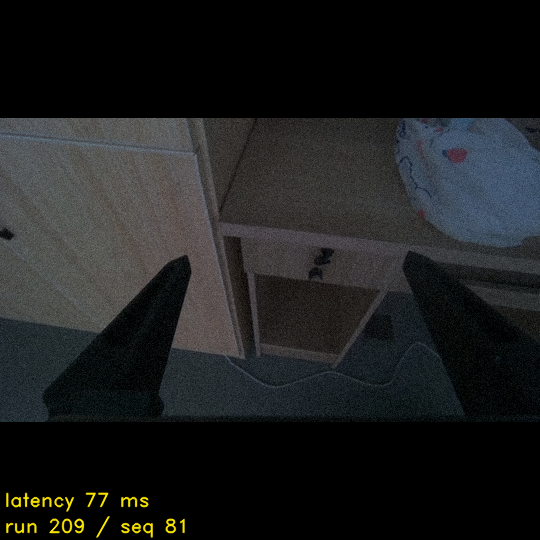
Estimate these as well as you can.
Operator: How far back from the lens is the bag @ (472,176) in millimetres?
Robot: Approximately 368 millimetres.
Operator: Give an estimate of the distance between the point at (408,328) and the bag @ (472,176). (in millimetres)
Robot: Roughly 884 millimetres in a straight line.
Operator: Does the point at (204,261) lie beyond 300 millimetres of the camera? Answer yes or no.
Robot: yes
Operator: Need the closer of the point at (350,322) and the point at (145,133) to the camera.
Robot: Pretty sure it's the point at (145,133).
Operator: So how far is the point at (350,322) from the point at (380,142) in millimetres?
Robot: Looks like 483 millimetres.
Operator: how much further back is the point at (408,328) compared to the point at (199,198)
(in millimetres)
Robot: About 718 millimetres further away.
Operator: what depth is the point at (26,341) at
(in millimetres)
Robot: The camera is 1101 millimetres from the point at (26,341).
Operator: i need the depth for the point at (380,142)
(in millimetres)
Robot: 584 millimetres.
